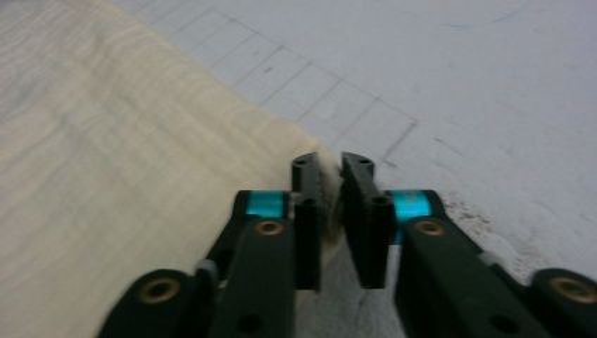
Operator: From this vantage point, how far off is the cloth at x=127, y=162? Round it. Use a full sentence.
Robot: The z-distance from the camera to the cloth at x=127, y=162 is 5 inches.
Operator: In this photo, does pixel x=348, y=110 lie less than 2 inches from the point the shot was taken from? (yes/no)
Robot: No.
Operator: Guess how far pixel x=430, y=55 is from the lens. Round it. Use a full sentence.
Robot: The camera is separated from pixel x=430, y=55 by 6 inches.
